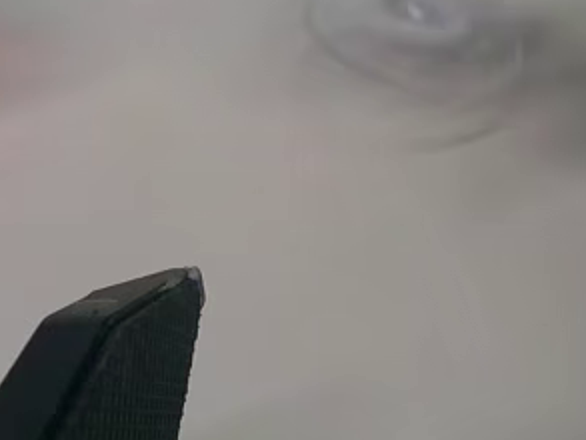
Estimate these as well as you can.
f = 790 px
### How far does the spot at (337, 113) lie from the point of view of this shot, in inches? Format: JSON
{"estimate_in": 10.2}

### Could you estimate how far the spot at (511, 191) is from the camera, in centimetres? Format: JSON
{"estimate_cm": 23.9}

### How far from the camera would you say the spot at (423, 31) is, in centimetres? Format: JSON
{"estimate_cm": 29.5}

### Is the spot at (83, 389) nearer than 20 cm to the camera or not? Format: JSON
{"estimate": true}

